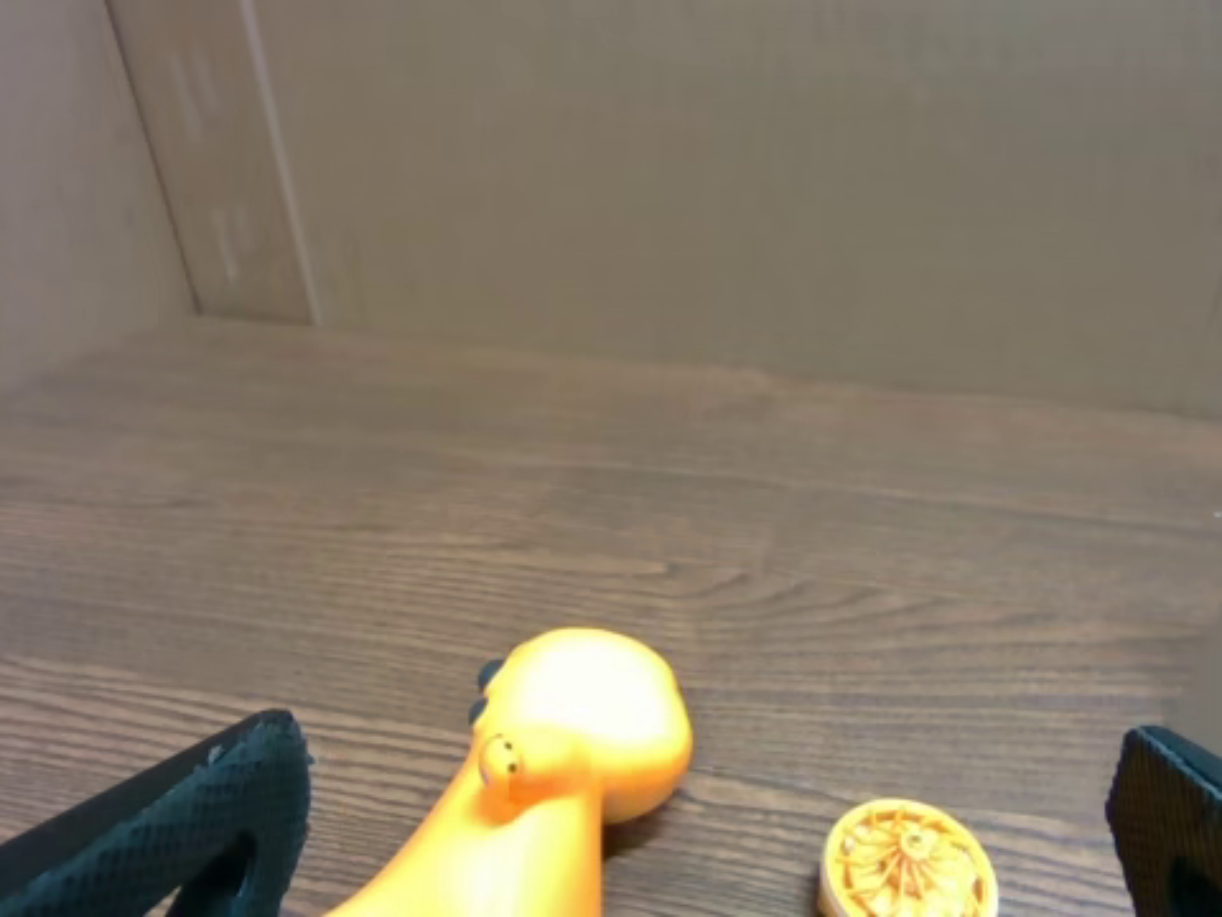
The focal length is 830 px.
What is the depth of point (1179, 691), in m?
0.35
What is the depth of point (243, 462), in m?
0.48
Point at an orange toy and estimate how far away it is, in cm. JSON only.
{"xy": [574, 765], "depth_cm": 22.4}
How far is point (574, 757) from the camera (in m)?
0.23
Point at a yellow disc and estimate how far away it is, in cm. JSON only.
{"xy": [902, 857], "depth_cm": 24.8}
